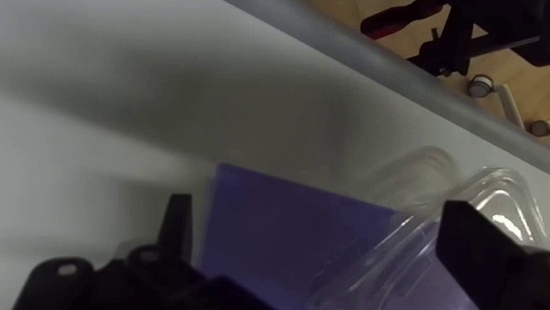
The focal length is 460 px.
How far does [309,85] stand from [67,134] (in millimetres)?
148

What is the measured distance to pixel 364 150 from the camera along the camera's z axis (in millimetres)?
313

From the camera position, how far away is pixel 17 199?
0.19 metres

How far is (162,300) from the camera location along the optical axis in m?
0.10

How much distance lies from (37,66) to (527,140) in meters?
0.40

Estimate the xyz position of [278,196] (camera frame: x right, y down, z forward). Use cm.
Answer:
(0.2, 2.4, 27.0)

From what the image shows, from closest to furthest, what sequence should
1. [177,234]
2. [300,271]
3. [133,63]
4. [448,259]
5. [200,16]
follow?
1. [177,234]
2. [448,259]
3. [133,63]
4. [200,16]
5. [300,271]

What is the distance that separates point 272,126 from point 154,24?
0.286 ft

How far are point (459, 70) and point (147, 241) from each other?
32.9 centimetres

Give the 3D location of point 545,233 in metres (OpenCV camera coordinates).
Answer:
(0.239, 0.070, 0.436)

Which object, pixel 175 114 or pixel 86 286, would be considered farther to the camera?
pixel 175 114

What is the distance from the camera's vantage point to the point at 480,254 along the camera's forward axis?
14.0 centimetres

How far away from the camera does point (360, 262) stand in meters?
0.30

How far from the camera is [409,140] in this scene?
1.118 ft

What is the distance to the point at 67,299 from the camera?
9.3cm

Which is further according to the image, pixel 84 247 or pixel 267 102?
pixel 267 102

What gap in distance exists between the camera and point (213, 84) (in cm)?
25.1
